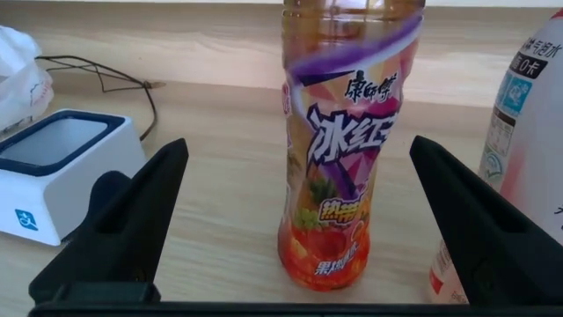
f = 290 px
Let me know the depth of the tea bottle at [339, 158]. around 135 millimetres
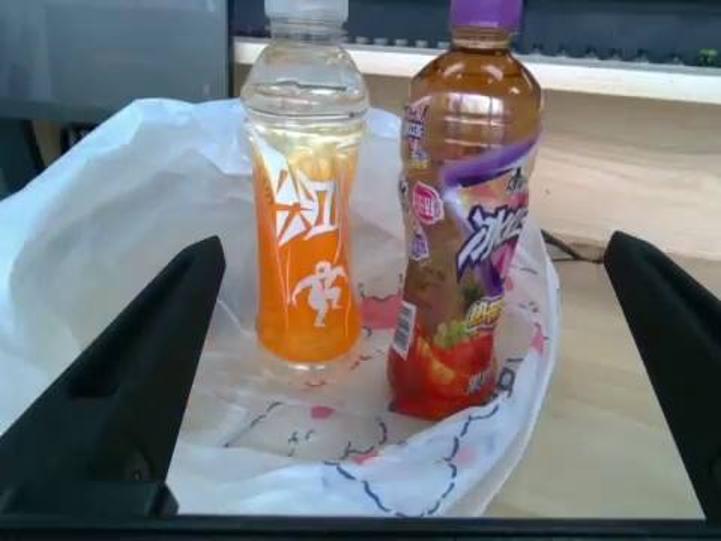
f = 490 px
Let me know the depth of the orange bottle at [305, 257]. around 274 millimetres
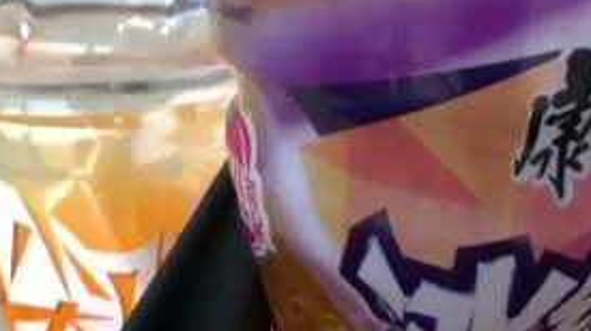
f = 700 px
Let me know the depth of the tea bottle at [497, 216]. around 70 millimetres
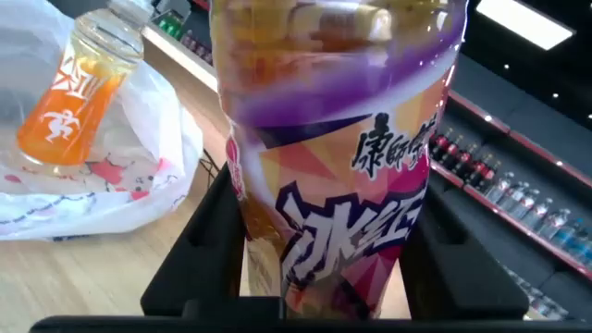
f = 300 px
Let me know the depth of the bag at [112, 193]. around 291 millimetres
